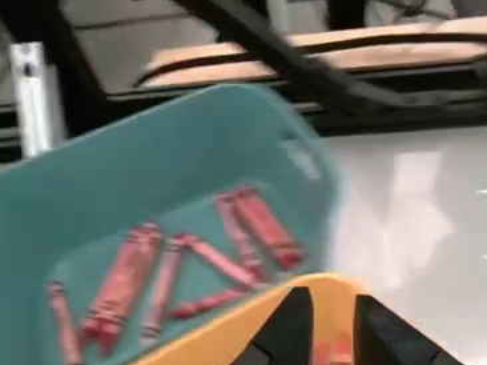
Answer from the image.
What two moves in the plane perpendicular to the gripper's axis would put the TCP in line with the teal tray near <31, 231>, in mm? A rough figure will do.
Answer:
left: 178 millimetres; down: 36 millimetres
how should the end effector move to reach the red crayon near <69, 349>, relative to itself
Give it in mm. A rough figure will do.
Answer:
left: 140 millimetres; down: 93 millimetres; forward: 116 millimetres
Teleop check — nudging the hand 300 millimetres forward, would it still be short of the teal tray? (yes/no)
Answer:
no
